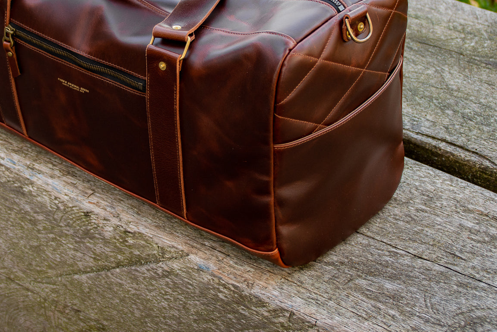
The z-distance from the camera to the front pocket zipper at pixel (74, 58) is 42.6 in.
